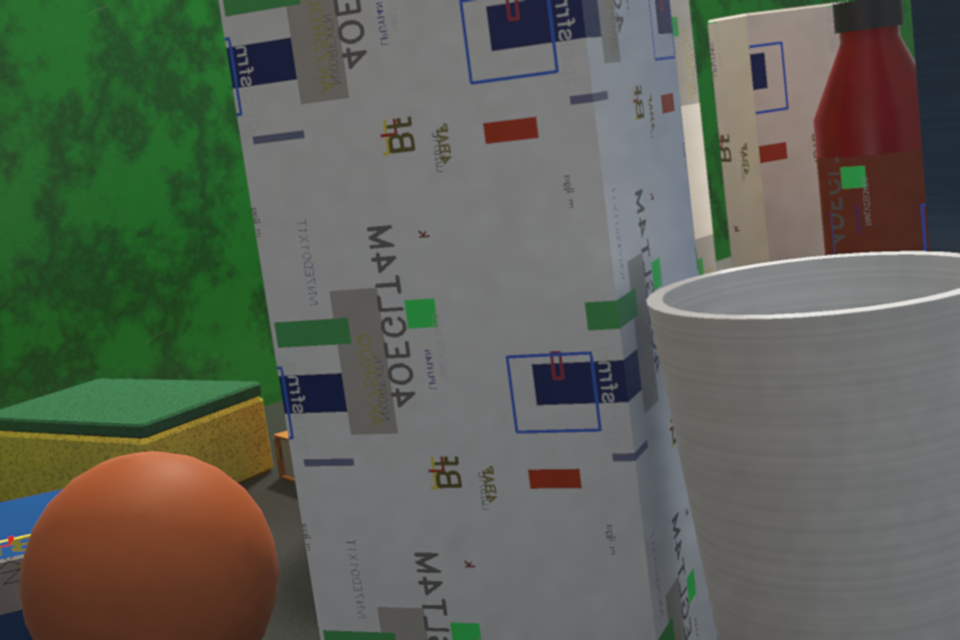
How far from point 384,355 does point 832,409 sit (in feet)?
0.327

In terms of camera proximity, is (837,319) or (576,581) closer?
(837,319)

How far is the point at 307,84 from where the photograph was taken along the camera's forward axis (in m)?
0.283

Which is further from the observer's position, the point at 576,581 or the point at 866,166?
the point at 866,166

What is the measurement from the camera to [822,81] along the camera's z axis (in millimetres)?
709

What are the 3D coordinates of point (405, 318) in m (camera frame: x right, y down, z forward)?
(-0.016, 0.000, 0.286)

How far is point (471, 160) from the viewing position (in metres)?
0.273

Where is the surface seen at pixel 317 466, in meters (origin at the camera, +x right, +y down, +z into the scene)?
(-0.036, 0.032, 0.302)

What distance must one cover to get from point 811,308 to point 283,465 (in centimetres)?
32.9

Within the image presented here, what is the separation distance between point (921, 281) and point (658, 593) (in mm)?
83

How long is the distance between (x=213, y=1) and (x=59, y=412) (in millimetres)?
565

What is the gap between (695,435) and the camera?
0.821 feet

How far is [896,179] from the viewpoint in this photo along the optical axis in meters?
0.594

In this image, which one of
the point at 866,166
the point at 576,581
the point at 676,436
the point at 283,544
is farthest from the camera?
the point at 866,166

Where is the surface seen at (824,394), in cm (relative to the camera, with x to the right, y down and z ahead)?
(5.8, 1.3, 23.0)

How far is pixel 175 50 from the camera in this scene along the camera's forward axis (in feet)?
3.392

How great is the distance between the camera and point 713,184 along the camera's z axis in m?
1.553

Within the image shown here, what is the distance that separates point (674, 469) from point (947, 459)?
7.6 centimetres

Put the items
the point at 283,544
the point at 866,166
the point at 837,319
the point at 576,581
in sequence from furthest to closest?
the point at 866,166
the point at 283,544
the point at 576,581
the point at 837,319

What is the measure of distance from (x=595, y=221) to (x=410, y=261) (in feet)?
0.135

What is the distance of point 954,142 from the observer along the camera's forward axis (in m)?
0.276

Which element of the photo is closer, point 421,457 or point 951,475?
point 951,475

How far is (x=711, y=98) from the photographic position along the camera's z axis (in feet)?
5.072
